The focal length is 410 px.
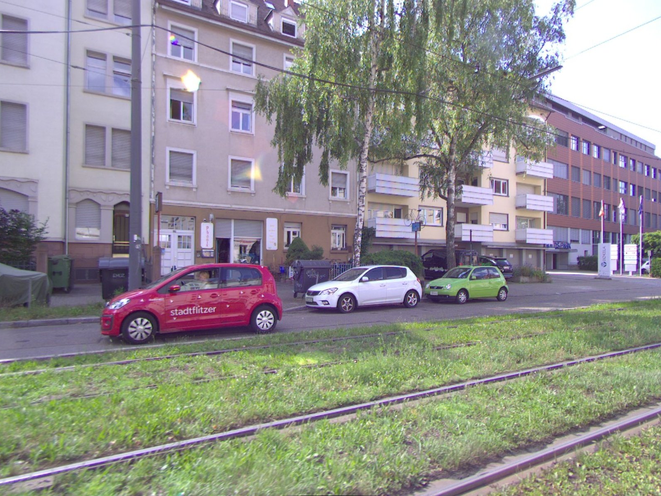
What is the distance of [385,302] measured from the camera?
1473cm

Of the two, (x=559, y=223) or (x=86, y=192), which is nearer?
(x=86, y=192)

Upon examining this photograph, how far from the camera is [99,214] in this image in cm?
1970

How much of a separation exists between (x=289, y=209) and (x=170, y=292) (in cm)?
1716

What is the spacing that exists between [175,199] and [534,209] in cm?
3069

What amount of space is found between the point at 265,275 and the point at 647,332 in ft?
24.8

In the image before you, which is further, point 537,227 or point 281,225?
point 537,227

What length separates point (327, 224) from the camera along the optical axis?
2601 cm

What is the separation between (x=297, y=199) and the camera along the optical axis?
25014 millimetres

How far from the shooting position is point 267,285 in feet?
28.9

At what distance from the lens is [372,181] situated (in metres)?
26.9

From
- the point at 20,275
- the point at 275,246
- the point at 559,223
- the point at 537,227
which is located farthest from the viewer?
the point at 559,223

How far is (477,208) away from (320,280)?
23949 millimetres

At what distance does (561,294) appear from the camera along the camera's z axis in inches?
714

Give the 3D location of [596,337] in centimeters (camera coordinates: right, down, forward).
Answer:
(480, 155, 726)

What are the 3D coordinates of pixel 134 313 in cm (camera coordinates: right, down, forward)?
(-358, 116, 747)

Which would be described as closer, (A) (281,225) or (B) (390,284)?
(B) (390,284)

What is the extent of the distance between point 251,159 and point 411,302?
13.7 meters

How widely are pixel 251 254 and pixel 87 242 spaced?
837 cm

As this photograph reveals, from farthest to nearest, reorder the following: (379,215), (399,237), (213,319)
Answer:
1. (399,237)
2. (379,215)
3. (213,319)

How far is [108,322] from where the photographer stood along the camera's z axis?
7332mm

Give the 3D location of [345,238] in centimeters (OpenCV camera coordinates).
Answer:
(95, -61, 2672)

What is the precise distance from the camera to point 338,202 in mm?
26458
